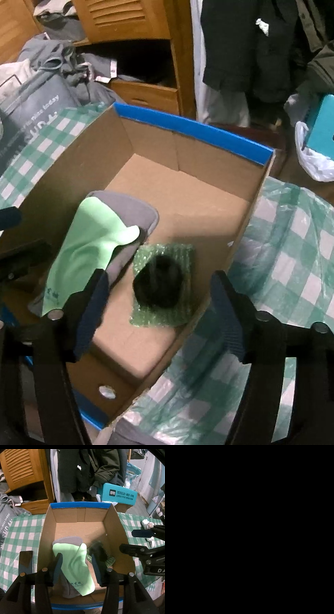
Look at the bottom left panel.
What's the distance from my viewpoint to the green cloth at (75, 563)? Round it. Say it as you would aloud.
twenty centimetres
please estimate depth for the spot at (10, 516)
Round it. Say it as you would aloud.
thirty-three centimetres
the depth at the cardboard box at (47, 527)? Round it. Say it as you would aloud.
twenty-three centimetres
